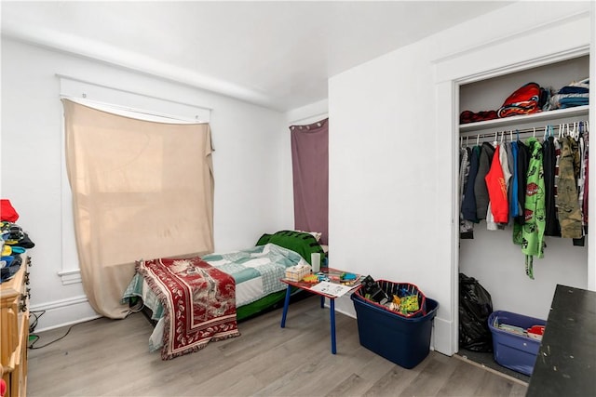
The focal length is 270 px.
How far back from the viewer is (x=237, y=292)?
2.55m

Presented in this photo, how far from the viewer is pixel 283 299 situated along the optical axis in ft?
9.73

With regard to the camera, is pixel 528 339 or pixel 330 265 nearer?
pixel 528 339

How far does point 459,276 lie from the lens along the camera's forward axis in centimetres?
231

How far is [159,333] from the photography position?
214 centimetres

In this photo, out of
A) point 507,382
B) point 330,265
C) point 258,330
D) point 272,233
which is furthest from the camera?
point 272,233

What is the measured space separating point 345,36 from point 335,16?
267mm

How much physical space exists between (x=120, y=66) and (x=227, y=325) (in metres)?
2.71

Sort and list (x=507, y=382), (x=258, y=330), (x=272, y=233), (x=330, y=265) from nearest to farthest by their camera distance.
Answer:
(x=507, y=382), (x=258, y=330), (x=330, y=265), (x=272, y=233)

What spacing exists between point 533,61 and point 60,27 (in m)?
3.37

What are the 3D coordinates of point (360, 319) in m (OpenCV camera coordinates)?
(0.51, 0.98, 2.22)

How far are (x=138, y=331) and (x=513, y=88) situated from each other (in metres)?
3.78

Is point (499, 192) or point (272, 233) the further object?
point (272, 233)

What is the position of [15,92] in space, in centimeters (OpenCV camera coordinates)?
(-236, -89, 228)

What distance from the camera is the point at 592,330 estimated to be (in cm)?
66

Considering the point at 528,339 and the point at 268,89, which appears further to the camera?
the point at 268,89

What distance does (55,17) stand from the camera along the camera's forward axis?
77.4 inches

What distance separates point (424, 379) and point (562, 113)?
1.97 m

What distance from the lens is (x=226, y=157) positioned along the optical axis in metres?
3.60

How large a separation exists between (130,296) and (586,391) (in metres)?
3.18

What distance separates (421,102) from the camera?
87.7 inches

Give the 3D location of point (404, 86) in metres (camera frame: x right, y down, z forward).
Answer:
(0.91, -0.96, 2.33)

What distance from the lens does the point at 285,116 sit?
4.23 m
